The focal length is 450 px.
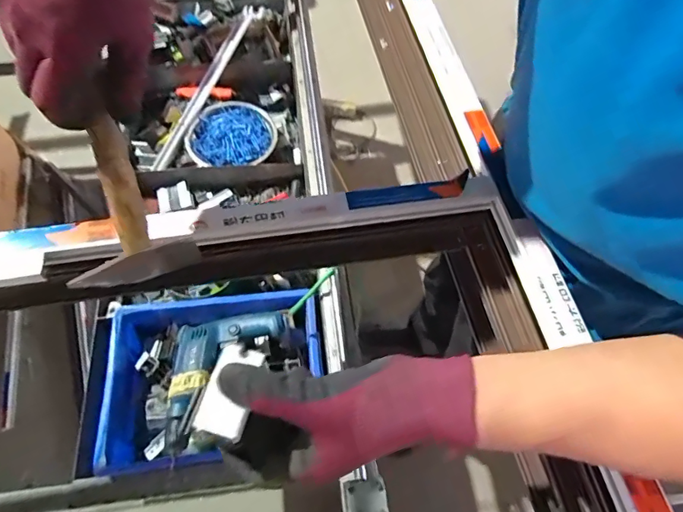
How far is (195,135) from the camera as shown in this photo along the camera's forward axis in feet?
3.415

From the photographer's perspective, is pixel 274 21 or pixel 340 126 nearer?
pixel 274 21

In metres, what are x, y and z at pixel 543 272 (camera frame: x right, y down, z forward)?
(0.190, 0.016, 0.426)

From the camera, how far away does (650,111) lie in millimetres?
225

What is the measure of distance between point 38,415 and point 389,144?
58.80 inches

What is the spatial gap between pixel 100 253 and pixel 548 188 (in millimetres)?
404

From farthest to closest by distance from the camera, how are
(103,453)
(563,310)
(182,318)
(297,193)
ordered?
(297,193), (182,318), (103,453), (563,310)

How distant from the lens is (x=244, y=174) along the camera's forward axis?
1.018 m

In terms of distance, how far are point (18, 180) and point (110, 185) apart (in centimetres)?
169.0

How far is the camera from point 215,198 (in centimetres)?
100.7

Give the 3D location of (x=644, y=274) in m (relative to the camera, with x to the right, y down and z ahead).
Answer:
(0.198, 0.012, 0.295)

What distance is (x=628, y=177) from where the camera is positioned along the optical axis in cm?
26.0

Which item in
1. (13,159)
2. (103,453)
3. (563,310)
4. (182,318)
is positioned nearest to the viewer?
(563,310)

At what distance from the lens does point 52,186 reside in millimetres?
1603

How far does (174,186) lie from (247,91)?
396mm

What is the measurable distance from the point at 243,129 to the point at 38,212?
968mm

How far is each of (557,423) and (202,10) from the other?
4.485 feet

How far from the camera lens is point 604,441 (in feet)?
0.927

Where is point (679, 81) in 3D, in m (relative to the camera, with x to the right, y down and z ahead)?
(0.150, -0.078, 0.201)

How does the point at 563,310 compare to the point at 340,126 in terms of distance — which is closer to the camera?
the point at 563,310

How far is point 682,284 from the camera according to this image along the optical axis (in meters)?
0.273

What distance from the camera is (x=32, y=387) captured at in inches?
54.12

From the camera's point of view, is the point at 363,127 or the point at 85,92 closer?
the point at 85,92
